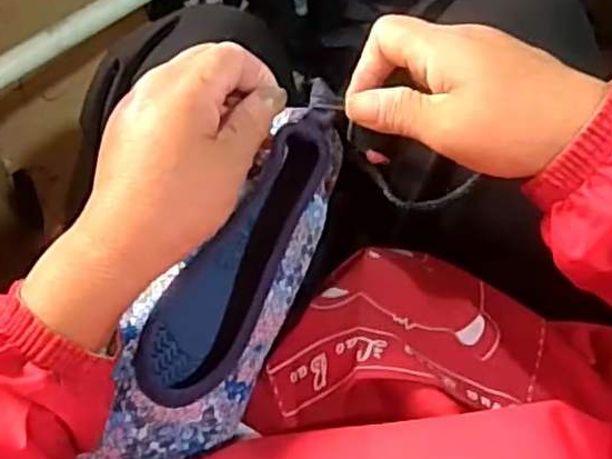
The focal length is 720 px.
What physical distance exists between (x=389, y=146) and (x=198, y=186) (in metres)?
0.12

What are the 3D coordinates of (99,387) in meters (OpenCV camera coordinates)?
(-0.100, 0.077, 0.343)

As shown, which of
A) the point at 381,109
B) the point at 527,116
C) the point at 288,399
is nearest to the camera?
the point at 527,116

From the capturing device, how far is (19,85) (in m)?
0.85

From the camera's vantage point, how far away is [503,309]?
45.1cm

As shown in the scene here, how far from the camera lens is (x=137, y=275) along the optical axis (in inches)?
12.95

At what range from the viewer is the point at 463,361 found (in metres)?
0.42

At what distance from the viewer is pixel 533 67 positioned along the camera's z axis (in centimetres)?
32.9

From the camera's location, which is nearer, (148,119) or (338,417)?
(148,119)

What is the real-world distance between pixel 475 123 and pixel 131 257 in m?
0.17

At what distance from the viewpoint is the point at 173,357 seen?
0.41m

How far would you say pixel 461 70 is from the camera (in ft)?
1.09

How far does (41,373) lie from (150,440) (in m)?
0.09

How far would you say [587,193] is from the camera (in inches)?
12.44

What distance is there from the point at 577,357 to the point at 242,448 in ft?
0.71

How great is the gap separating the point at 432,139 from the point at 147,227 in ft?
0.45

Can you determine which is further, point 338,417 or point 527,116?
point 338,417

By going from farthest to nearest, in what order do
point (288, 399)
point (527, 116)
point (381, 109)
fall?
point (288, 399) → point (381, 109) → point (527, 116)

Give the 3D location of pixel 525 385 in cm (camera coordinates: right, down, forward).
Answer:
(13.0, 9.2, 43.0)

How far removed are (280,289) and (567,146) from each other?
16.9 centimetres

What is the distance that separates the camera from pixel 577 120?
12.36 inches

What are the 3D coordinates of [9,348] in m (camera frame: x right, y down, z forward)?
(-0.131, 0.052, 0.312)

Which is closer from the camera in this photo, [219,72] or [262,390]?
[219,72]
